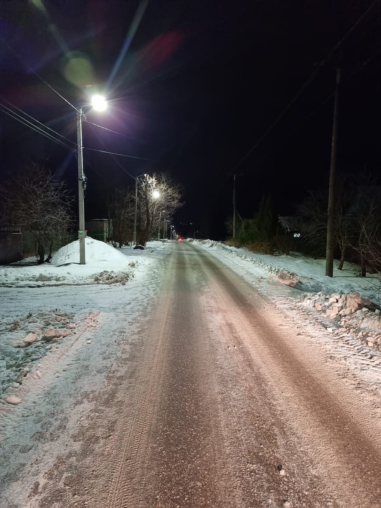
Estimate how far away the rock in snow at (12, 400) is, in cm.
321.4
